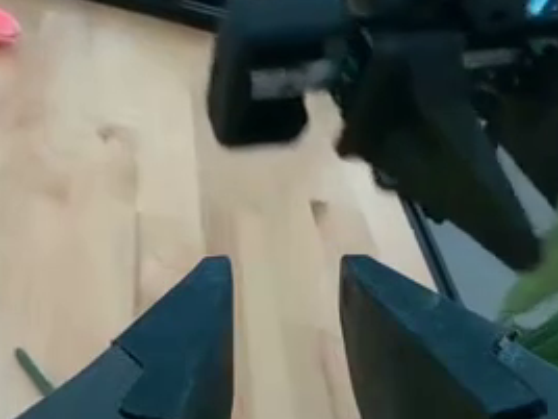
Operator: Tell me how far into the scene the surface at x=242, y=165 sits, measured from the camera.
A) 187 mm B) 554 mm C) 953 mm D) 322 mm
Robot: B)
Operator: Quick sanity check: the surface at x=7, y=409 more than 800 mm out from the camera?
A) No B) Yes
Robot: A)
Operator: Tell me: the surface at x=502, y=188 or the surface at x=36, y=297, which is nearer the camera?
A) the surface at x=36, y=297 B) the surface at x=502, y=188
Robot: B)
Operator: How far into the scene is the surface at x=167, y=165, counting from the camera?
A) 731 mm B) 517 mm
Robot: B)
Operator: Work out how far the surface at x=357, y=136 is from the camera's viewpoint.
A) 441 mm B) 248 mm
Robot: B)
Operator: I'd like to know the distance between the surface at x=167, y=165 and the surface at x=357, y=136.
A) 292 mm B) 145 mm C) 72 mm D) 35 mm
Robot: A)
